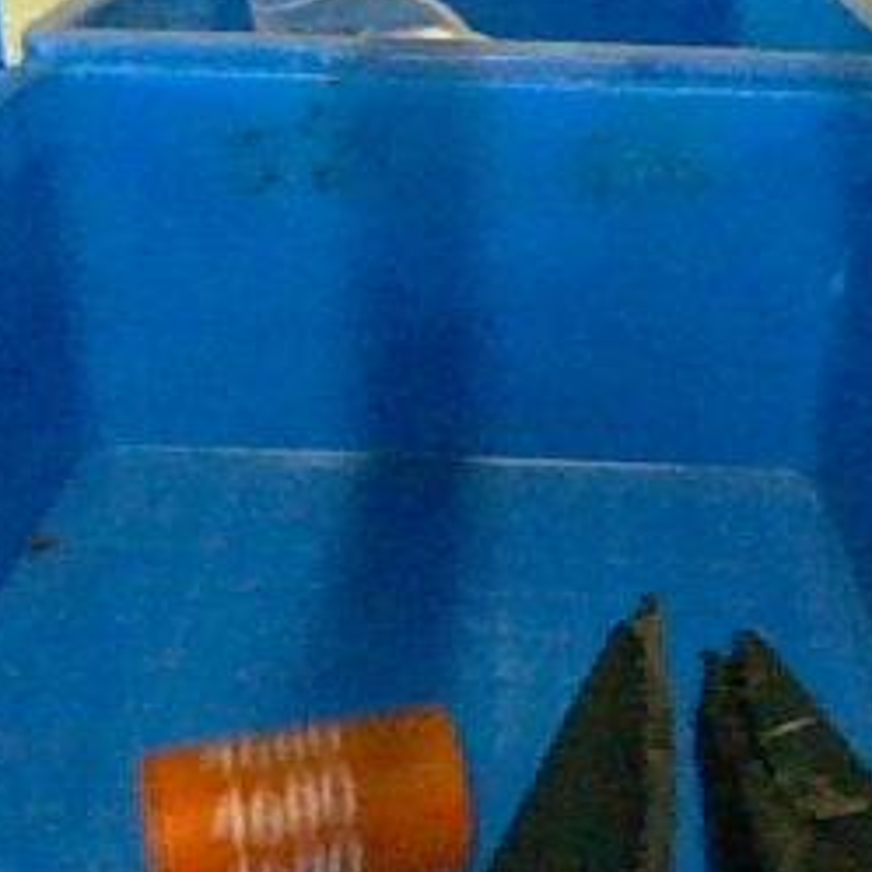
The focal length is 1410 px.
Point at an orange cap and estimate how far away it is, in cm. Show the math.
Location: (302, 817)
Edges: (145, 846), (465, 790)
Size in pixels = √((465 − 145)² + (846 − 790)²) = 325 px
Physical size ≈ 7.9 cm
Distance from the camera = focal length × physical size ÷ size in pixels = 1410 × 7.9 ÷ 325 = 34.3 cm
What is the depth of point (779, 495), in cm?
53.4
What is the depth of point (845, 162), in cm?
50.3
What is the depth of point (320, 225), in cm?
51.7
